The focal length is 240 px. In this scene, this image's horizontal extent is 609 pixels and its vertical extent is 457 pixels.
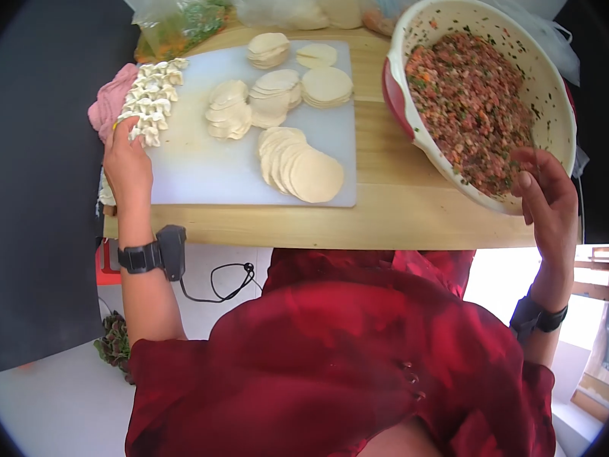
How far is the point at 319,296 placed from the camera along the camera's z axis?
20.3cm

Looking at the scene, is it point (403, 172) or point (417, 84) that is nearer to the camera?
point (417, 84)

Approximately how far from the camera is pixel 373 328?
0.619ft

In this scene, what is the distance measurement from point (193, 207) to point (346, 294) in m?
0.260

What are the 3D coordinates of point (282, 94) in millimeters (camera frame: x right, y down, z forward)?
(-30, -185, 287)

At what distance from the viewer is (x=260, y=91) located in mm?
290

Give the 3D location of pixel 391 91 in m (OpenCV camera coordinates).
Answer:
(0.091, -0.143, 0.203)

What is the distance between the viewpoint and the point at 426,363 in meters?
0.163

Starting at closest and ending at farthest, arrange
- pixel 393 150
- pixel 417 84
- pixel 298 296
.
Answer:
1. pixel 298 296
2. pixel 417 84
3. pixel 393 150

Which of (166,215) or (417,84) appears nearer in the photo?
(417,84)

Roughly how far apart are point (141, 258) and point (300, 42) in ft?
1.390

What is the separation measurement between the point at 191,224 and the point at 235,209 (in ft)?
0.272

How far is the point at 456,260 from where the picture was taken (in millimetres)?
464

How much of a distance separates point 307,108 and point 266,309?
274 mm

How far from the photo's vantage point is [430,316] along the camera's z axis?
0.182 meters

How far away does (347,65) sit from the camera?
0.313 m

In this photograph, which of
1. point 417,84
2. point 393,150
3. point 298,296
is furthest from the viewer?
point 393,150

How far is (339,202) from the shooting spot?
30.7 cm

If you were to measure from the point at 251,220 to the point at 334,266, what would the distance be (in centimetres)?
14.5

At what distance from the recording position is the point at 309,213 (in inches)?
12.29

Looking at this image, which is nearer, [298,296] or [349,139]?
[298,296]

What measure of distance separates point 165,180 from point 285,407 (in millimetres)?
352

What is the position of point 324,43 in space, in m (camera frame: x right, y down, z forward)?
(0.035, -0.325, 0.318)
